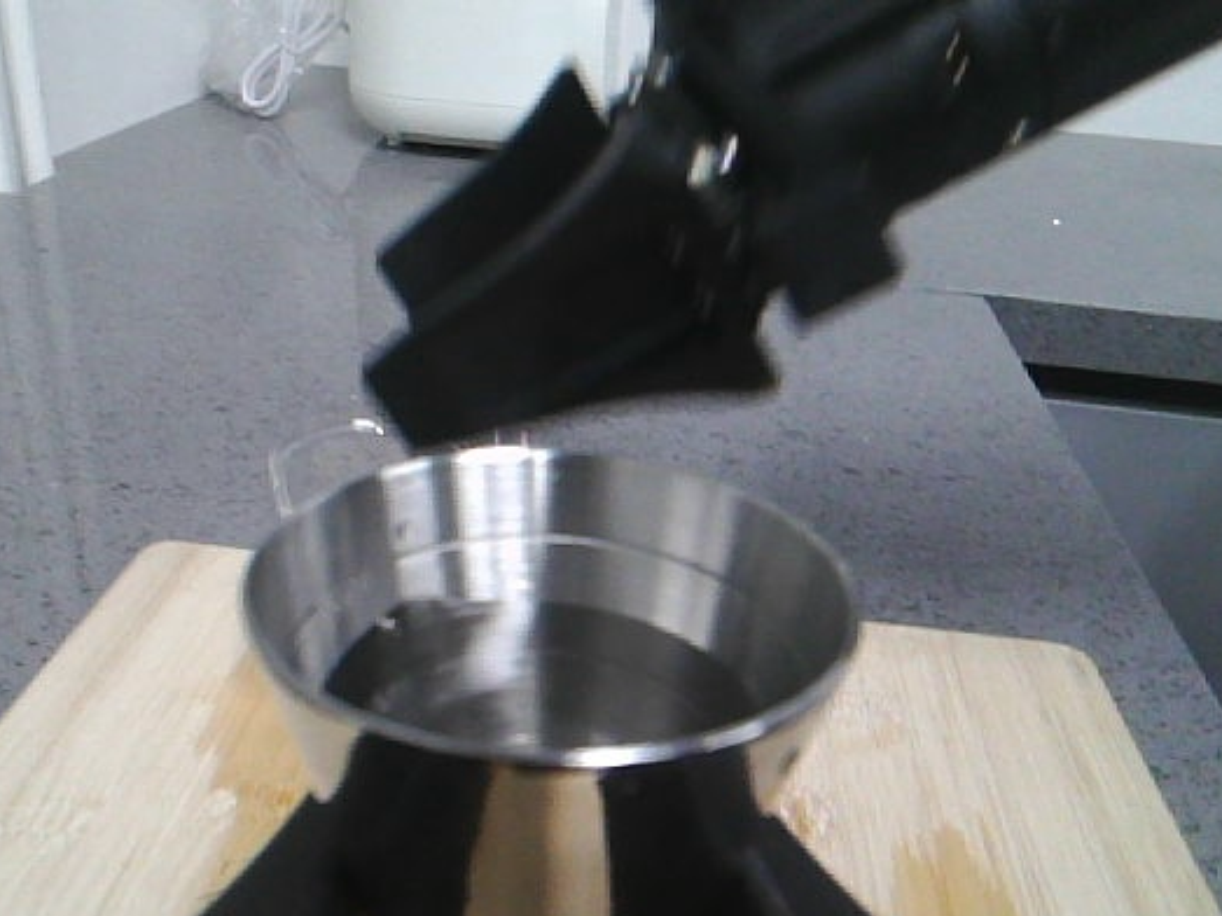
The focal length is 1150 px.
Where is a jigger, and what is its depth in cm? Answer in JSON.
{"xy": [552, 664], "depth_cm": 11.2}
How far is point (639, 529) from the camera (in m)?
0.109
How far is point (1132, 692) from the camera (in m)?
0.345
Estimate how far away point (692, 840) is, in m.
0.079
